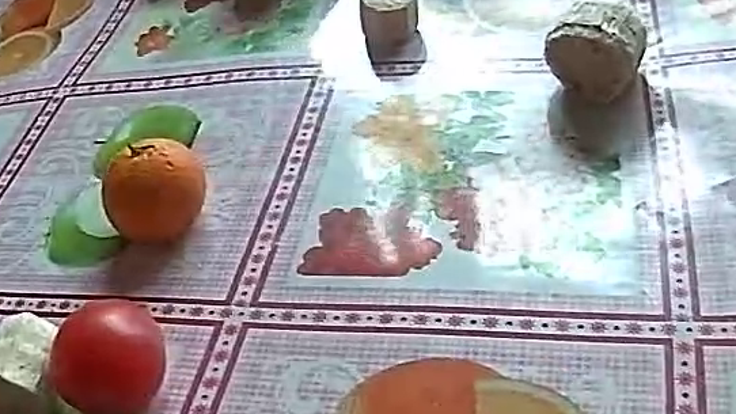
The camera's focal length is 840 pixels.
[request] Which is it in the photo: is the orange at column 159, row 181 up or down from the tomato at column 106, row 352?
A: down
B: up
[reply] B
[request] For the orange at column 159, row 181 to end up horizontally centred in the image, which way sideways does it need to move?
A: left
B: right
[reply] B
[request] Does the orange at column 159, row 181 measure wider than 60 millimeters?
A: No
B: Yes
[reply] A
